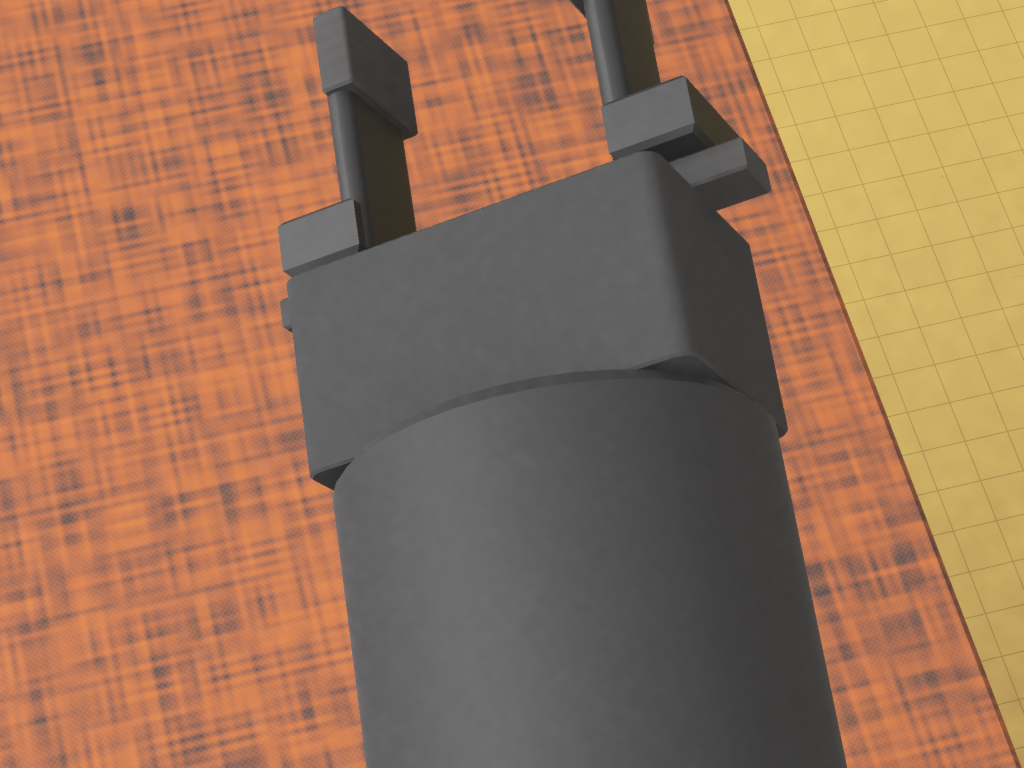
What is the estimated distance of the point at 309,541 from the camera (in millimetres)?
659

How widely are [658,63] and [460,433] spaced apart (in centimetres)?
40.8

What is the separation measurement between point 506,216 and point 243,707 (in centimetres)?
29.3

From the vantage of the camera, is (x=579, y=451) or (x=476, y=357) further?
(x=476, y=357)

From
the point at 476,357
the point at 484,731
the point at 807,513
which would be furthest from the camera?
the point at 807,513

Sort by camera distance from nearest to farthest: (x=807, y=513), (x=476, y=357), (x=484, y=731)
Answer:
(x=484, y=731) < (x=476, y=357) < (x=807, y=513)

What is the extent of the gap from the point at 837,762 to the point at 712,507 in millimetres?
43

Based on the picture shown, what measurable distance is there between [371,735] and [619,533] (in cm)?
5.1

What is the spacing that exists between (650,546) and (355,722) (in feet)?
1.00

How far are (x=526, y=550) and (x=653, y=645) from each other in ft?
0.08

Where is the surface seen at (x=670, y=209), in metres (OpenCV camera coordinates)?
(0.025, -0.027, 0.366)

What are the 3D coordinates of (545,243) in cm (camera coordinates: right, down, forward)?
(0.5, -2.2, 37.1)

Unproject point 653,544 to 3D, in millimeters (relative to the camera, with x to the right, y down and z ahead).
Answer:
(21, 24, 342)

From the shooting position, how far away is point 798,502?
26.27 inches

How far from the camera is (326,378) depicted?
381 millimetres

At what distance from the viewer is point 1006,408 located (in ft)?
4.89

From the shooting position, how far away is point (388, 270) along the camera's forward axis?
382mm

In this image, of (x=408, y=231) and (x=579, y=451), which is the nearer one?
(x=579, y=451)

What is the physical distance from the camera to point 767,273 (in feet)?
2.31

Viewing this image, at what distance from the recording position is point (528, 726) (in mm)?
332

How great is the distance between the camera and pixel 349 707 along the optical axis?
63.5cm

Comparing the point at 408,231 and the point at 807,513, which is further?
the point at 807,513

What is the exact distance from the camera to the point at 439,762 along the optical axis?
13.32 inches
